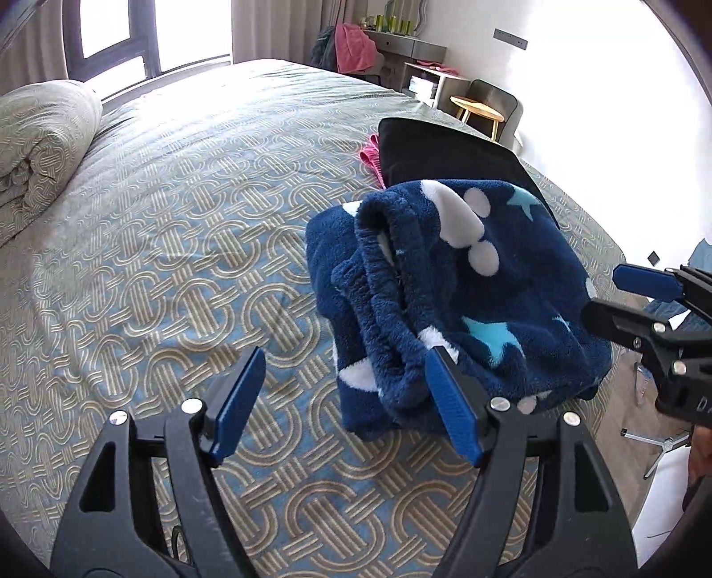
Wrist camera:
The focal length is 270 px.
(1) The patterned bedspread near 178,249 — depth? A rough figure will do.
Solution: About 10in
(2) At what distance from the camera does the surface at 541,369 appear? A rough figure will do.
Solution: About 6in
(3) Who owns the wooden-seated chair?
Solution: Can't tell from the photo.
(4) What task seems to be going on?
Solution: A robot or hand-held gripper seems to be folding or picking up a fuzzy navy item on a bed.
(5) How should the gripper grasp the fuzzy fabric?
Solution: Pinch a raised fold gently.
